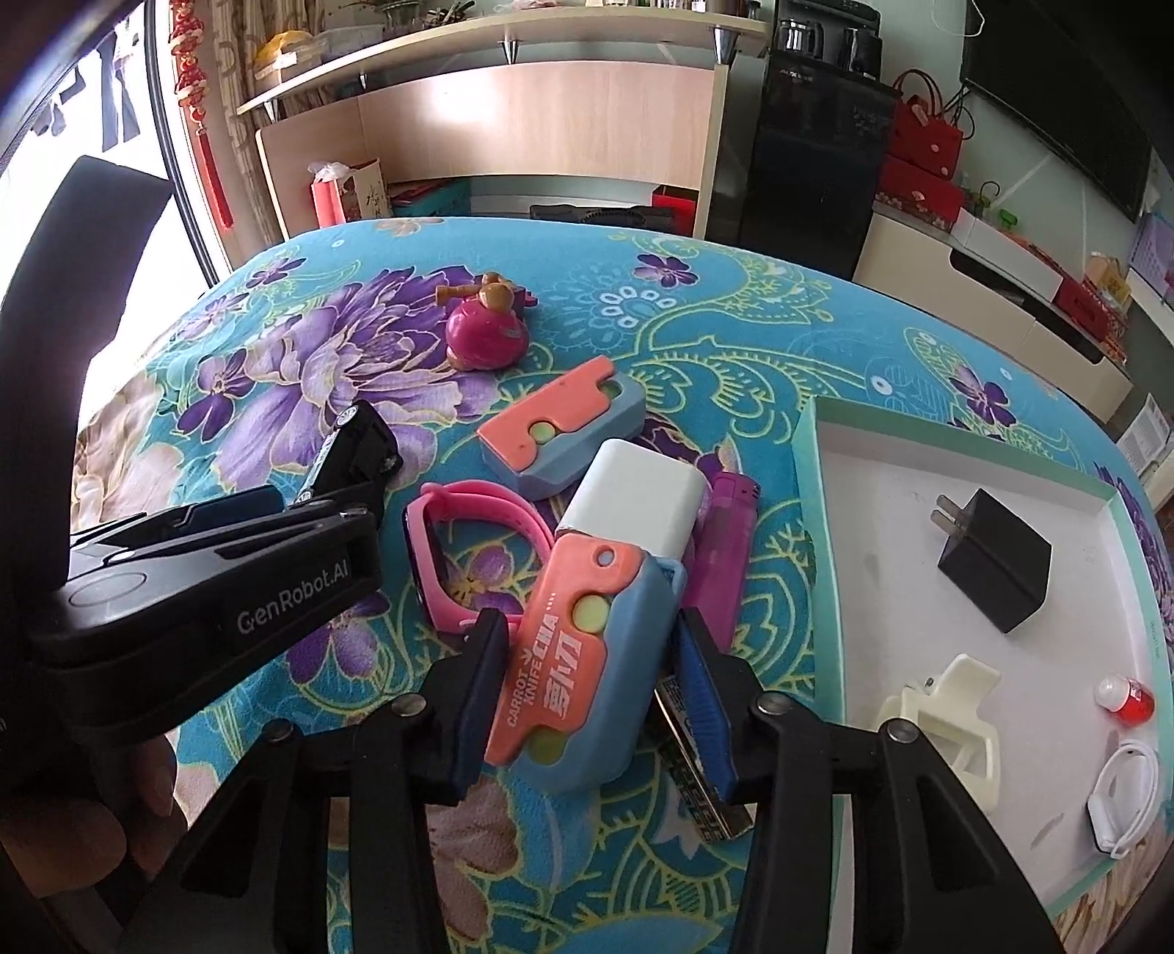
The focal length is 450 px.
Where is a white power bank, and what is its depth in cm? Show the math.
Pixel: (637, 494)
Edges: (580, 484), (693, 525)
Apparent size = sqrt((693 - 580)^2 + (525 - 484)^2) = 120 px
Actual size: about 4.0 cm
Depth = focal length * actual size / apparent size = 450 * 4.0 / 120 = 15.0 cm
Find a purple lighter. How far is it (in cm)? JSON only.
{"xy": [727, 531], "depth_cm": 16.1}
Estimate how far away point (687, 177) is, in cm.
103.0
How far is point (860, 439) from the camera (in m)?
0.180
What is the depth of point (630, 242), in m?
0.297
